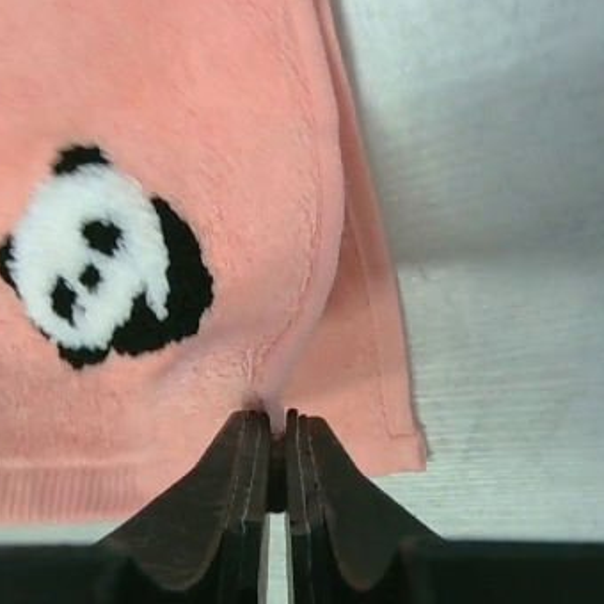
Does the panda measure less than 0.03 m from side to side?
No.

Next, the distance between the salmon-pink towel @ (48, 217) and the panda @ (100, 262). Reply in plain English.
Straight line: 0.019 m.

